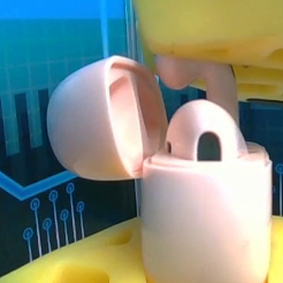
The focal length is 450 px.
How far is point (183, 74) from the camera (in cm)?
9.2
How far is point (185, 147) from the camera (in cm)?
6.7
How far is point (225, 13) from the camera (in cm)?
7.6
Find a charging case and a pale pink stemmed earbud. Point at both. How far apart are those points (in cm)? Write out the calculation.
Charging case: at (204, 243), depth: about 6.1 cm
Pale pink stemmed earbud: at (210, 76), depth: about 9.0 cm
Difference in the image plane: about 2.3 cm
Depth difference = 9.0 - 6.1 = 2.9 cm
Distance = sqrt(difference in the image plane^2 + depth difference^2) = sqrt(2.3^2 + 2.9^2) = 3.7 cm
